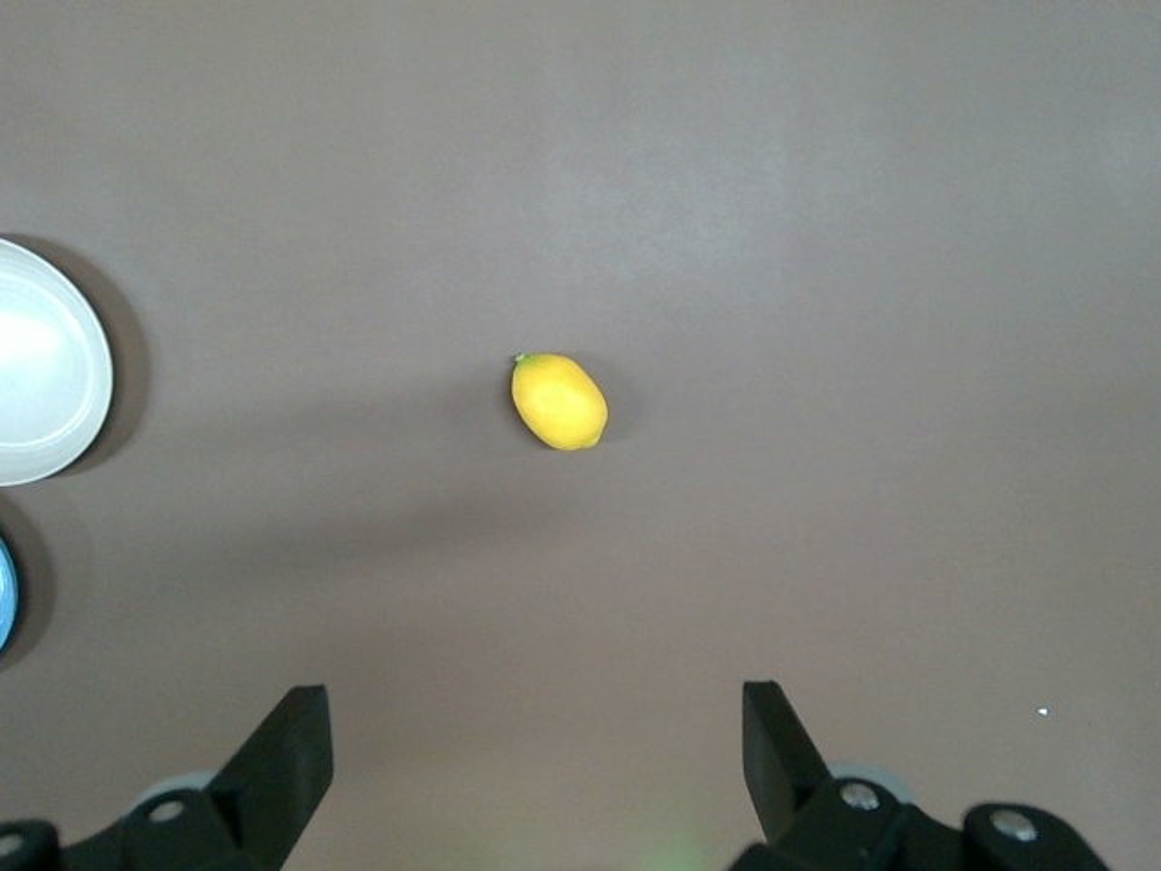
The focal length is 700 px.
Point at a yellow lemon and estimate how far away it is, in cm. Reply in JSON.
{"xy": [559, 401], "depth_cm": 55.5}
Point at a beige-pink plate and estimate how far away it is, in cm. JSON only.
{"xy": [46, 385], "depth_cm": 57.8}
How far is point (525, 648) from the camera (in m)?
0.653
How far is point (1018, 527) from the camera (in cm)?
65.0
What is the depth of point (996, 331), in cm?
61.1
